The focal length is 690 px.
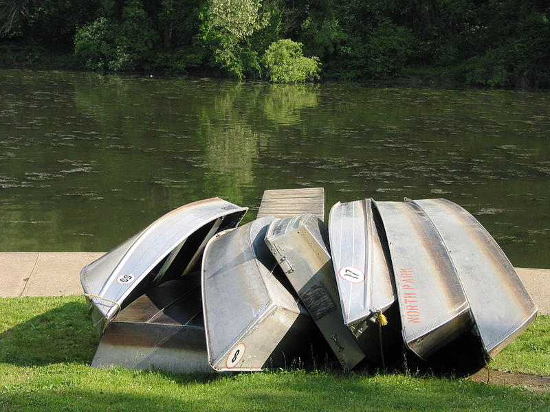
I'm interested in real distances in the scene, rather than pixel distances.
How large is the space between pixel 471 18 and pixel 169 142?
89.5ft

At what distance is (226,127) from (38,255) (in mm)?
13042

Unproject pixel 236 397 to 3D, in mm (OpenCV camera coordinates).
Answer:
(-284, 1401, 5082)

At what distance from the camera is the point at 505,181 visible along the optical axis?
626 inches

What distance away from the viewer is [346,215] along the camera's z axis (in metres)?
7.09

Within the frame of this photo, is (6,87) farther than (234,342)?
Yes

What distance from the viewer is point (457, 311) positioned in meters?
5.55

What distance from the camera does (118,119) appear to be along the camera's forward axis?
23.1m

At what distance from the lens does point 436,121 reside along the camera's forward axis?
2391cm

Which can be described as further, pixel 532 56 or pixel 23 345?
pixel 532 56

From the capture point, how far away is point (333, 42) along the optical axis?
4019 centimetres

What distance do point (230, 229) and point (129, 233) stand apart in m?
4.57

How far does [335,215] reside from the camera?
23.3 feet

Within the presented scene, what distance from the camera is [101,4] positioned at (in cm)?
4394

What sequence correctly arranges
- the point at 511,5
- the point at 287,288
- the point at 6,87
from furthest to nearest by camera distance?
the point at 511,5, the point at 6,87, the point at 287,288

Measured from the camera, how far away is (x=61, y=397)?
16.2 feet

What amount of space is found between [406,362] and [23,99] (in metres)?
24.3

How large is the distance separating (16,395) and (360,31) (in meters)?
39.3

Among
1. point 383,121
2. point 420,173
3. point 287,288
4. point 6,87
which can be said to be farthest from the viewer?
point 6,87

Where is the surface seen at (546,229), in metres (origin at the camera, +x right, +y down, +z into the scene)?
(4.91, 0.42, 12.56)

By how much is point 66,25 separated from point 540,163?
36465 mm

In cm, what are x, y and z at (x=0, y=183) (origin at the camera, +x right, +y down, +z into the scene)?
(-593, -48, 1498)
